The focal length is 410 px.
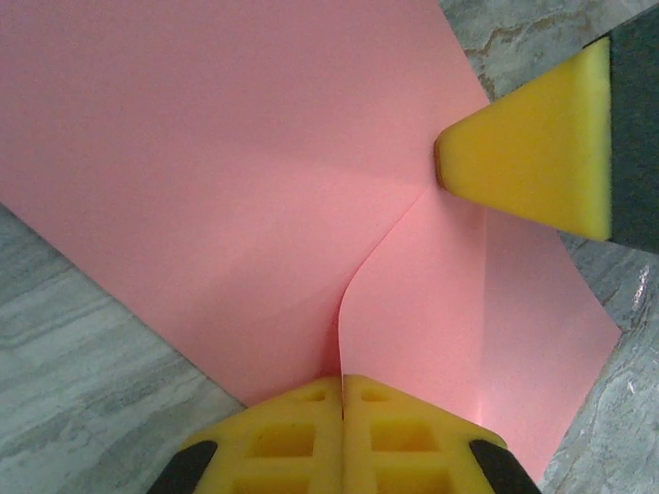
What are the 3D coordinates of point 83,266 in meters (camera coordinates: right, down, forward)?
(-0.043, 0.003, 0.068)

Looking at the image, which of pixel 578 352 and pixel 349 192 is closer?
pixel 349 192

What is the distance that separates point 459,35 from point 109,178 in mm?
90

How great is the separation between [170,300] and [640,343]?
0.181 m

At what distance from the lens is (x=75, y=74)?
6.6cm

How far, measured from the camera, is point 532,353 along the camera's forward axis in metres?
0.129

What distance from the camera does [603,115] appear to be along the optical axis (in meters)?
0.069

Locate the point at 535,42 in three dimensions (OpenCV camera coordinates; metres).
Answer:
(0.059, -0.061, 0.118)

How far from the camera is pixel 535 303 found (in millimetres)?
128

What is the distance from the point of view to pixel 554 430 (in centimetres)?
13.9

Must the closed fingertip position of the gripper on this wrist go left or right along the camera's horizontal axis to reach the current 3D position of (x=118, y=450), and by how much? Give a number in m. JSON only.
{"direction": "left", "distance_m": 0.041}

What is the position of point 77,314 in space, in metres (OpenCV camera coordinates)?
(-0.044, 0.011, 0.068)

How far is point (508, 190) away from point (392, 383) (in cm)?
5.4

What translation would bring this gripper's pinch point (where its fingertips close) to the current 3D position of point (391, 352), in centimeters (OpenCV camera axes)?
(1.3, -0.9, 0.7)

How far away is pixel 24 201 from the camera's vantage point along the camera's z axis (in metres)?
0.064

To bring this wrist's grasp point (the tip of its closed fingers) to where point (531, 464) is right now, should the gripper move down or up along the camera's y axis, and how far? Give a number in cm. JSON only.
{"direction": "down", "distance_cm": 3.8}

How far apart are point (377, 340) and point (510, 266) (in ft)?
0.165

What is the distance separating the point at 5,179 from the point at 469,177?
88mm

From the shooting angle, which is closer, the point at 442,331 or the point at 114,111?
the point at 114,111

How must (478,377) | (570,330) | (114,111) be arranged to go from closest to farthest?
(114,111), (478,377), (570,330)

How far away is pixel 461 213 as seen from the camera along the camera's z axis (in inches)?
4.30

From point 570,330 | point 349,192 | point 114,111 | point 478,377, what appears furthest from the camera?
point 570,330

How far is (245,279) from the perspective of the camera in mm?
82

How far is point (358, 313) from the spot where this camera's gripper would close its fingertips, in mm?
20

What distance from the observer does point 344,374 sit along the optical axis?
0.095 meters

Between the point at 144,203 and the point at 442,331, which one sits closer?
the point at 144,203

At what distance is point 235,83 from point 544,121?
59mm
